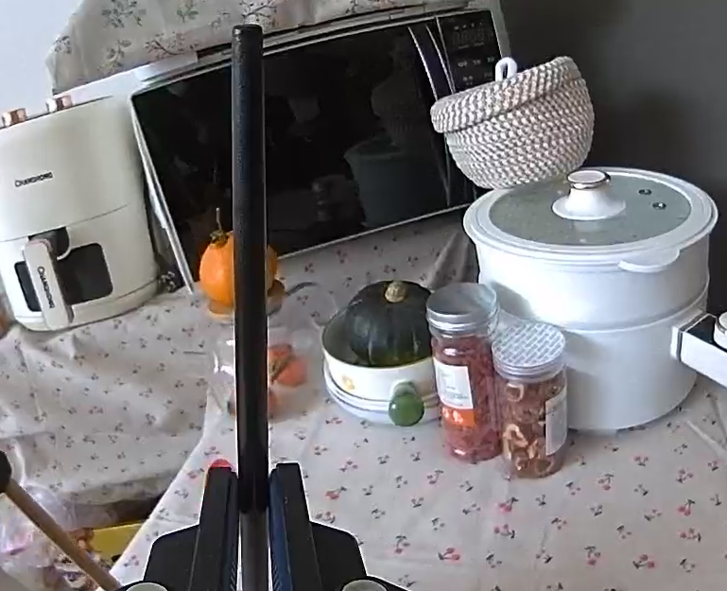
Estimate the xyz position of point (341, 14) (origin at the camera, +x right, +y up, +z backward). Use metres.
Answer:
(-0.013, 0.313, -0.598)

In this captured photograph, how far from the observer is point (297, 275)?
2.386 feet

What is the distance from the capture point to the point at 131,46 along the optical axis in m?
0.524

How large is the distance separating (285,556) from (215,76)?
0.600m

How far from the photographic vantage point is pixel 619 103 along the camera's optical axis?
72.6cm

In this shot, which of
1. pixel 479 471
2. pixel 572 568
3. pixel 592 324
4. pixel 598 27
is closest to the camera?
pixel 572 568

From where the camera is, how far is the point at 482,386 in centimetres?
46.0

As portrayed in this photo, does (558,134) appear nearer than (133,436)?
Yes

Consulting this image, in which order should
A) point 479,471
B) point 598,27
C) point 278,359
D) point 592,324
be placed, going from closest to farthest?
point 592,324 → point 479,471 → point 278,359 → point 598,27

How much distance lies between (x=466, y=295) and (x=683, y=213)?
20.7cm

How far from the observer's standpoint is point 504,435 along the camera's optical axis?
463 mm

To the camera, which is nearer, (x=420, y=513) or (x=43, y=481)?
(x=420, y=513)

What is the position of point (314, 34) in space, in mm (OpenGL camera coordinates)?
(-45, 294, -609)

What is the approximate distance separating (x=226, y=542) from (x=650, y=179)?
55.1 centimetres

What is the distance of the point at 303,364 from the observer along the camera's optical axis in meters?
0.651

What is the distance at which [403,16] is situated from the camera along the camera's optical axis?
624 millimetres

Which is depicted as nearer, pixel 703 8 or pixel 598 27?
pixel 703 8

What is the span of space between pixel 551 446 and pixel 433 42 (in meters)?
0.458

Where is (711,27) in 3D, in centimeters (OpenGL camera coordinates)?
(39.5, 29.3, -50.9)

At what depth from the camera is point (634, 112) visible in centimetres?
70.3

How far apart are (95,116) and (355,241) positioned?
0.374 m

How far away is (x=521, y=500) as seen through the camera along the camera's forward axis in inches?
17.29

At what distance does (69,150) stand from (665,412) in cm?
71.2
